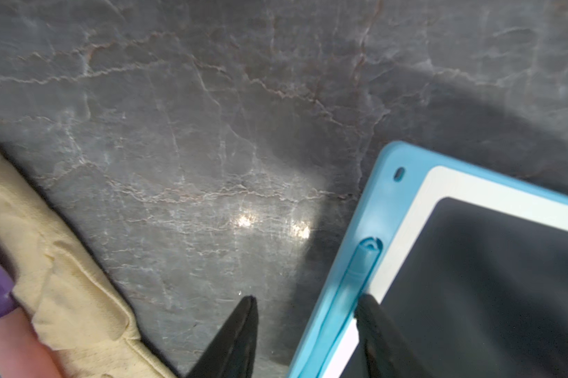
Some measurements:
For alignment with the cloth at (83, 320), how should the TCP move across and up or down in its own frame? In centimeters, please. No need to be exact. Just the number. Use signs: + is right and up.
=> (-14, -6)
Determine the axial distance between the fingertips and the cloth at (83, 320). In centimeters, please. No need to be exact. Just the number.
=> 3
